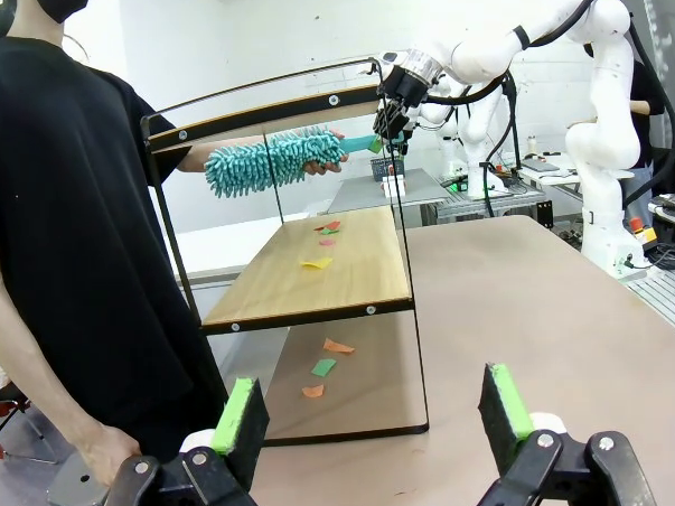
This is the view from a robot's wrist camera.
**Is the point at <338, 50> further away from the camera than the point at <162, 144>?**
yes

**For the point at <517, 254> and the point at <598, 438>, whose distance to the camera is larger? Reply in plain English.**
I think the point at <517, 254>.

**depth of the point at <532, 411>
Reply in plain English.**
That's 38.2 centimetres.

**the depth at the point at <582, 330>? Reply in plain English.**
I'd say 50.0 centimetres.

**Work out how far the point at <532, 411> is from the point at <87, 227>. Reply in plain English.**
~56.7 centimetres

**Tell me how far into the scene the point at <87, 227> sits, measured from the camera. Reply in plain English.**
44.4 centimetres or so.

